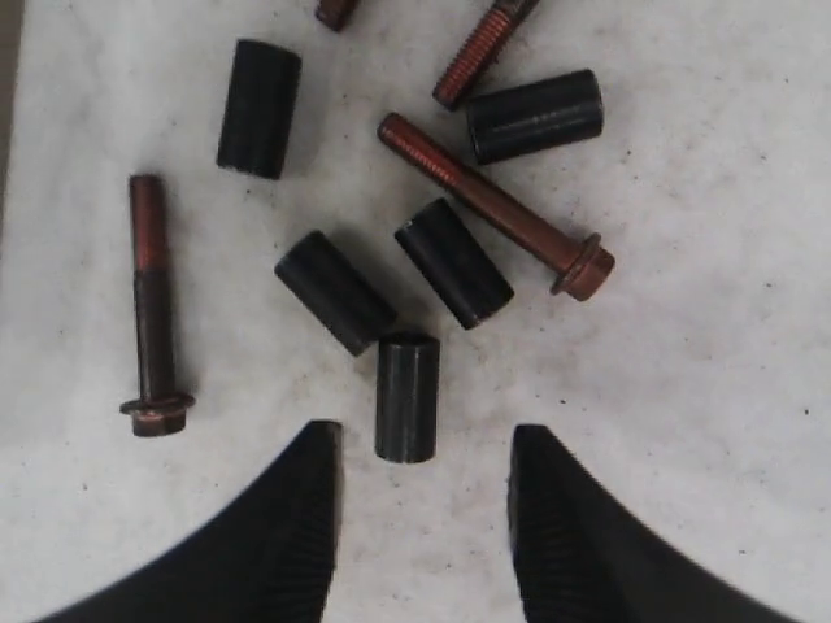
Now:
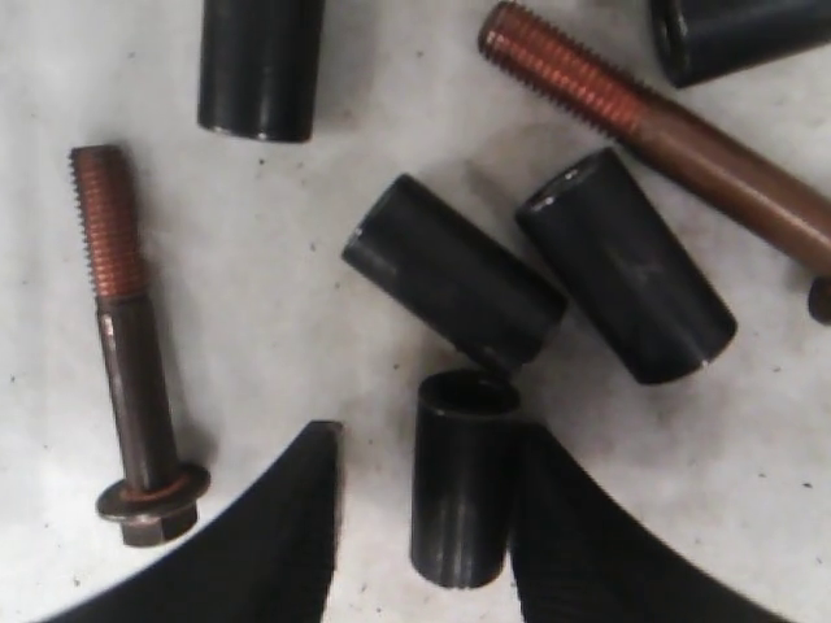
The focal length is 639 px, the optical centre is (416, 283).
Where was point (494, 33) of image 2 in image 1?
[385, 128]
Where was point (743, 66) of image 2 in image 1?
[510, 156]
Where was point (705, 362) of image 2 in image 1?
[492, 312]
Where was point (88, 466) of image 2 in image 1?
[105, 393]
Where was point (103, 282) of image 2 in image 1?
[140, 259]
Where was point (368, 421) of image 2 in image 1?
[302, 361]
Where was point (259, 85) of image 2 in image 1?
[254, 147]
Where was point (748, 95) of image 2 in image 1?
[521, 172]
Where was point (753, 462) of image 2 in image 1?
[533, 387]
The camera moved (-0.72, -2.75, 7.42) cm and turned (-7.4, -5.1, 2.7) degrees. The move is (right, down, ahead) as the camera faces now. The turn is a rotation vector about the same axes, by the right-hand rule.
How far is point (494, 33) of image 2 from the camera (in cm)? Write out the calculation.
In image 1: (385, 128)
Lens distortion: small
Corrected for the turn = (385, 128) rotated by (7.4, 5.1, -2.7) degrees = (432, 38)
Parallax in x = 432 - 494 = -62 px
Pixels from centre = 432 - 416 = 16 px
Depth = (focal length * move right - pixels from centre * move ahead) / parallax = (639 * (-0.72) - 16 * 7.42) / (-62) = (-460.08 - 118.72) / (-62) = -578.8 / (-62) = 9.3 cm
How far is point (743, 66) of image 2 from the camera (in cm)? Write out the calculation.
In image 1: (510, 156)
Lens distortion: small
Corrected for the turn = (510, 156) rotated by (7.4, 5.1, -2.7) degrees = (565, 58)
Parallax in x = 565 - 743 = -178 px
Pixels from centre = 565 - 416 = 149 px
Depth = (focal length * move right - pixels from centre * move ahead) / parallax = (639 * (-0.72) - 149 * 7.42) / (-178) = (-460.08 - 1105.58) / (-178) = -1565.66 / (-178) = 8.8 cm
